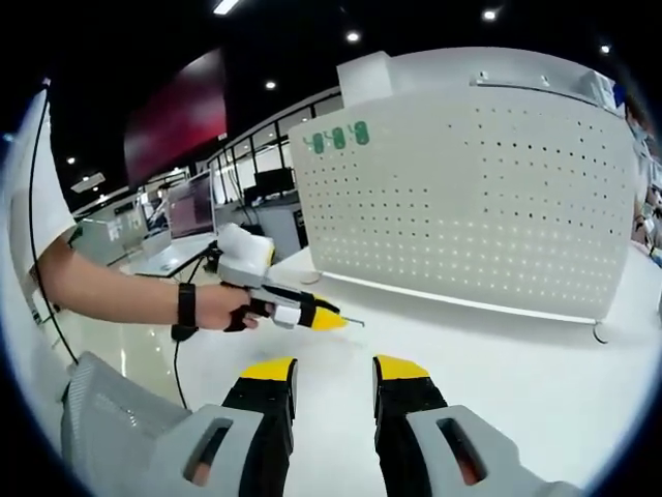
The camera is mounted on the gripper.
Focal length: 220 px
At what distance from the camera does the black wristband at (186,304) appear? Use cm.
22.9 centimetres
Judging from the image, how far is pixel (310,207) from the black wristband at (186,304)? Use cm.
34.5 centimetres
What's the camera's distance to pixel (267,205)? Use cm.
256.6 centimetres
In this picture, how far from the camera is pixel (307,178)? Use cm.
46.6 centimetres
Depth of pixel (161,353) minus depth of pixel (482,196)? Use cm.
5.3 centimetres
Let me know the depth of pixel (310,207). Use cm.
49.5 centimetres
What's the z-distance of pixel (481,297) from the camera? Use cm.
32.5 centimetres
